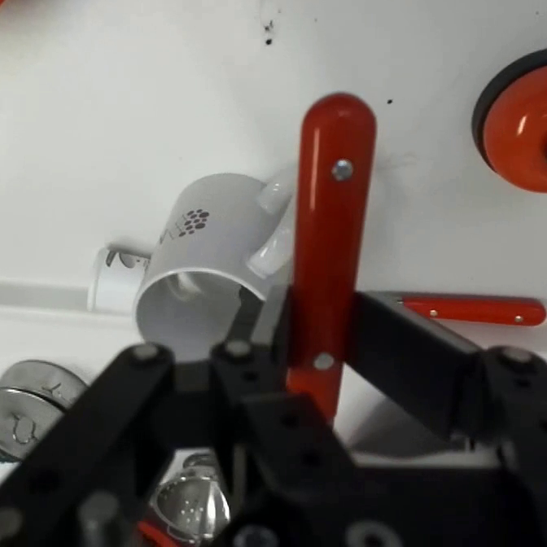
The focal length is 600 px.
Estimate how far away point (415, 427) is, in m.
0.129
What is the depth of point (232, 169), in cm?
37.2
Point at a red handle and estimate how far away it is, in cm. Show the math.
Pixel: (336, 149)
Edges: (294, 252), (358, 259)
Size in the image = √((358 - 294)² + (259 - 252)²) = 64 px
Real size ≈ 1.6 cm
Depth = focal length · real size / size in the image = 600 · 1.6 / 64 = 15.0 cm
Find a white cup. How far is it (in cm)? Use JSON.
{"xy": [225, 242], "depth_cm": 31.8}
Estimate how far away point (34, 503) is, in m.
0.085
